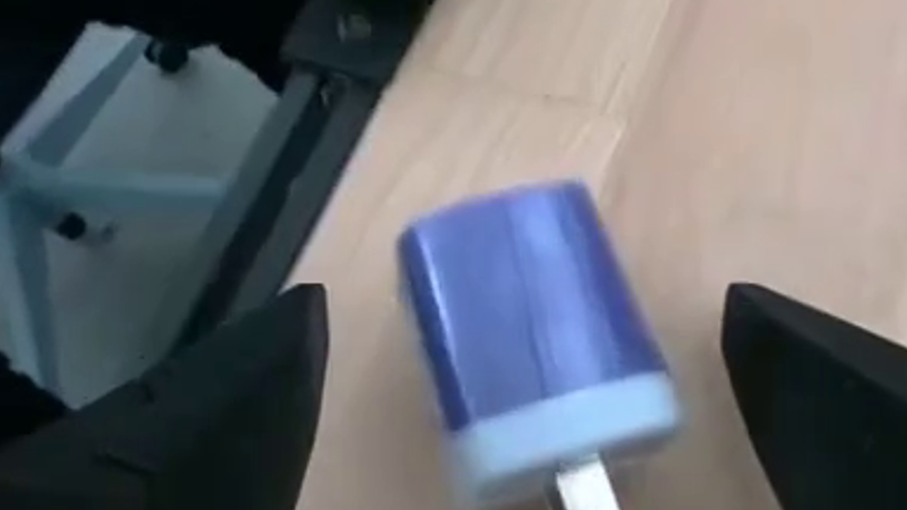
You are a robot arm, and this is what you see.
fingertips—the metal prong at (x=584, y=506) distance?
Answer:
31 millimetres
